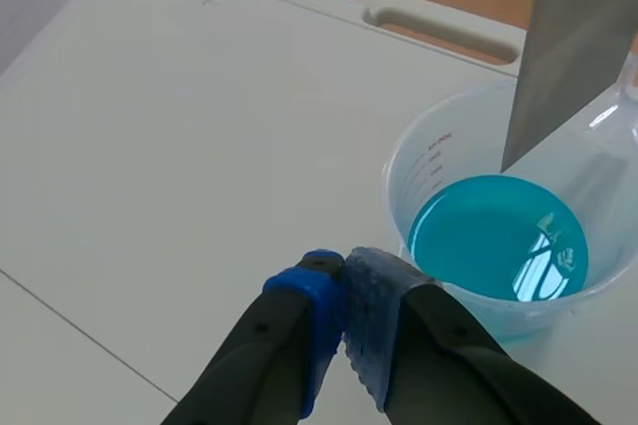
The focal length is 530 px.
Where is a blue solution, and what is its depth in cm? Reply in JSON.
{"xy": [495, 236], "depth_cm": 25.7}
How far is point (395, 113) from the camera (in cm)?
30.8
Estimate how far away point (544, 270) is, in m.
0.241
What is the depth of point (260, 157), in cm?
31.3
